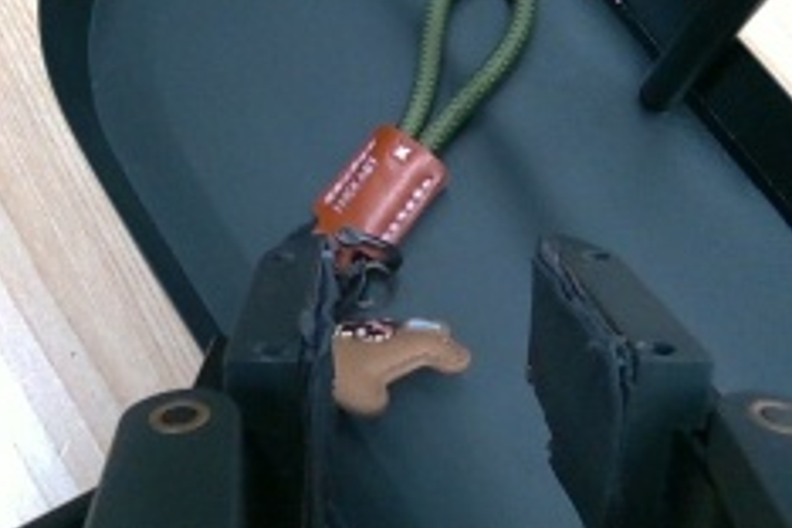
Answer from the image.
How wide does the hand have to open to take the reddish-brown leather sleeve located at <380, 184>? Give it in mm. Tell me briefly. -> The reddish-brown leather sleeve located at <380, 184> measures 25 millimetres across.
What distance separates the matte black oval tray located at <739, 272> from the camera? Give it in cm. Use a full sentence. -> Looking through the camera, the matte black oval tray located at <739, 272> is about 19.9 centimetres away.
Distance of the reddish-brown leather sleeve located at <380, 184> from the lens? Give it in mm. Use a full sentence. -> The camera is separated from the reddish-brown leather sleeve located at <380, 184> by 200 millimetres.
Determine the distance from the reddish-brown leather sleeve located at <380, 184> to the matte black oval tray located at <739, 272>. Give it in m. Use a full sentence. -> distance from the reddish-brown leather sleeve located at <380, 184> to the matte black oval tray located at <739, 272> is roughly 0.100 metres
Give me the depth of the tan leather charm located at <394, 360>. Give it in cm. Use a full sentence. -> The distance from the camera to the tan leather charm located at <394, 360> is 19.1 centimetres.
